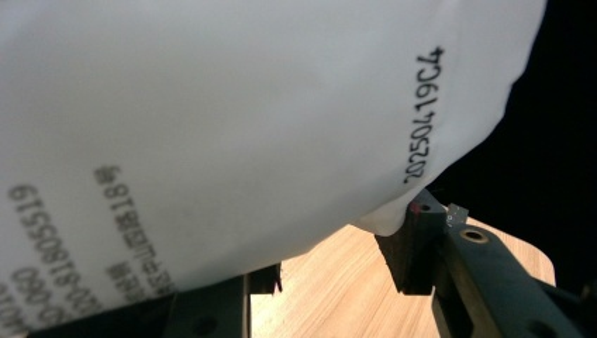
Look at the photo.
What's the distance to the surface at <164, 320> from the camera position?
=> 5.6 centimeters.
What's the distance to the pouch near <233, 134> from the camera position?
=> 4.7 centimeters.
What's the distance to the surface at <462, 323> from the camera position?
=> 6.7 centimeters.
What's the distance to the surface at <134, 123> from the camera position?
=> 4.3 centimeters.
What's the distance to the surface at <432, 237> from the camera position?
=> 7.6 centimeters.
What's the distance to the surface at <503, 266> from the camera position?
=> 6.2 centimeters.
